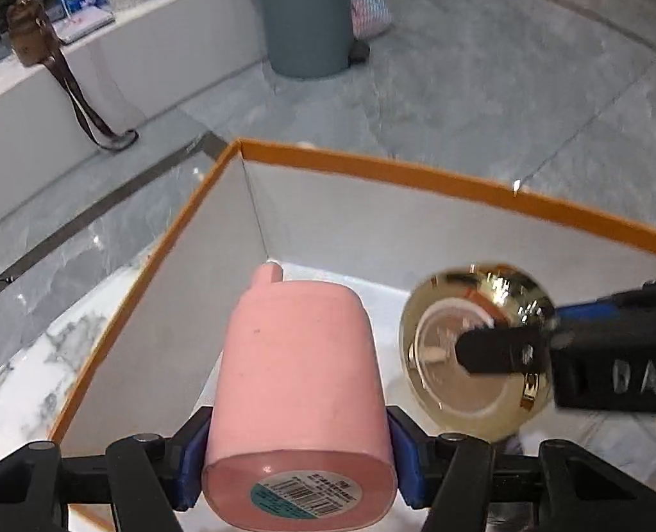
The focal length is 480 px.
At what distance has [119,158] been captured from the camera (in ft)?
3.674

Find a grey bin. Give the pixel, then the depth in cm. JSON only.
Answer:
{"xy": [302, 4], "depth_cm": 108.5}

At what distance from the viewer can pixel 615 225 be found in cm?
21.9

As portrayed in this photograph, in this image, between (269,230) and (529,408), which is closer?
(529,408)

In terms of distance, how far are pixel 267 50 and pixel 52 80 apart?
638mm

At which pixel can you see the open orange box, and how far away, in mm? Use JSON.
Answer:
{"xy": [495, 193], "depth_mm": 236}

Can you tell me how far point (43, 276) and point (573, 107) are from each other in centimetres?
139.0

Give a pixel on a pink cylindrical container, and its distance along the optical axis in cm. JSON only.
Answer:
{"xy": [299, 388], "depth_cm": 11.7}

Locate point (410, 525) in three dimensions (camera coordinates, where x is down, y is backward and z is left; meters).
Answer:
(0.140, -0.229, -0.047)

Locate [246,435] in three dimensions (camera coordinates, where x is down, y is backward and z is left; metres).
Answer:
(0.040, -0.108, 0.019)

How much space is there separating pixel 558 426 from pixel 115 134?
4.014ft

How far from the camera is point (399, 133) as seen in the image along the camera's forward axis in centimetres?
108.9

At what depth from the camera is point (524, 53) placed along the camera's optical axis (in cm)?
133.1

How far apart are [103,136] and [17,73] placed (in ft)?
0.968

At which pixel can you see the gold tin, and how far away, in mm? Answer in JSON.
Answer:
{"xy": [428, 384], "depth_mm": 204}

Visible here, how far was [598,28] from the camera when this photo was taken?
58.63 inches

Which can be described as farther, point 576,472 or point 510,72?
point 510,72

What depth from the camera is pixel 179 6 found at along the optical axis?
3.479ft

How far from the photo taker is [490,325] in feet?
0.547

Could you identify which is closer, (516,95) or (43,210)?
(43,210)

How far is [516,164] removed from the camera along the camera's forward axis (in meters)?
1.008
